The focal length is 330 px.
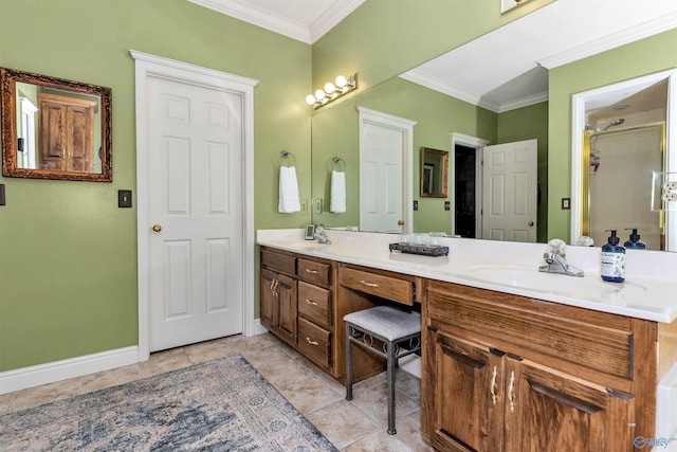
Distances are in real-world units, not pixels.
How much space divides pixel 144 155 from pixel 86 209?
500 mm

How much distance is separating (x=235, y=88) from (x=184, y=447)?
242 centimetres

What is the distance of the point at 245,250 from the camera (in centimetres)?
274

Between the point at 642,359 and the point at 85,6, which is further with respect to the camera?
the point at 85,6

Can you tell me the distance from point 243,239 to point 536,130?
7.19 ft

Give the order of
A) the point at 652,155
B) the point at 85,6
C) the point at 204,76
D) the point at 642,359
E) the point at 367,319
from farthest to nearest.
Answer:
1. the point at 204,76
2. the point at 85,6
3. the point at 367,319
4. the point at 652,155
5. the point at 642,359

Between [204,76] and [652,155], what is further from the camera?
[204,76]

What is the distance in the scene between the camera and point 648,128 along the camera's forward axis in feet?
3.93

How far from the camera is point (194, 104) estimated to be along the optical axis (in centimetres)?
252

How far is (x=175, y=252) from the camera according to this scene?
2.48 m

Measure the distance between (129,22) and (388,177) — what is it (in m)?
2.05

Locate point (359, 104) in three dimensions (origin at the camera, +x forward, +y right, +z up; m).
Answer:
(2.57, 0.16, 0.96)

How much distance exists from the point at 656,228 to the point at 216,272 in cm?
265

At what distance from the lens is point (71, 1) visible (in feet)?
6.61

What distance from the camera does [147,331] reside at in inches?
91.5

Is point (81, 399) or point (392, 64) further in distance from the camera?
point (392, 64)

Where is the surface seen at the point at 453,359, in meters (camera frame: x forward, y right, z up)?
(1.24, 0.44, -0.51)

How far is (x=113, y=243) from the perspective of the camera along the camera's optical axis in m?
2.20

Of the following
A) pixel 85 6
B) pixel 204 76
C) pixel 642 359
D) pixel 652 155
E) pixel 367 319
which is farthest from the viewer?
pixel 204 76

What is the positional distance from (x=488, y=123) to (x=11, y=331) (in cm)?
296

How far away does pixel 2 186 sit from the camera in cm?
186

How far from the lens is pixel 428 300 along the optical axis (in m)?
1.33

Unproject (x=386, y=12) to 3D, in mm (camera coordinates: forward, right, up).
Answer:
(2277, 336, 1490)
